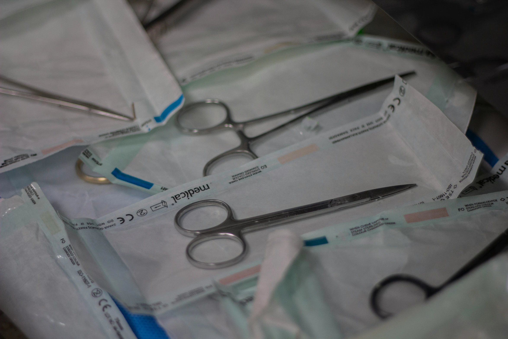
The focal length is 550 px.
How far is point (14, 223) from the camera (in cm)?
31.9
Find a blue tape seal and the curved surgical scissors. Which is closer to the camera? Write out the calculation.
Blue tape seal: at (131, 179), depth ≈ 34.7 cm
Curved surgical scissors: at (267, 220), depth ≈ 30.9 cm
Compare the depths: 30.9 < 34.7
Answer: curved surgical scissors
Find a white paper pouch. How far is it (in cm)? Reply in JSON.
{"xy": [270, 188], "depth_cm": 33.3}
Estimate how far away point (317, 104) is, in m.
0.392
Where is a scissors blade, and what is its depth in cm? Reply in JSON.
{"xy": [369, 195], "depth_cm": 31.5}
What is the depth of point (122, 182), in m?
0.348
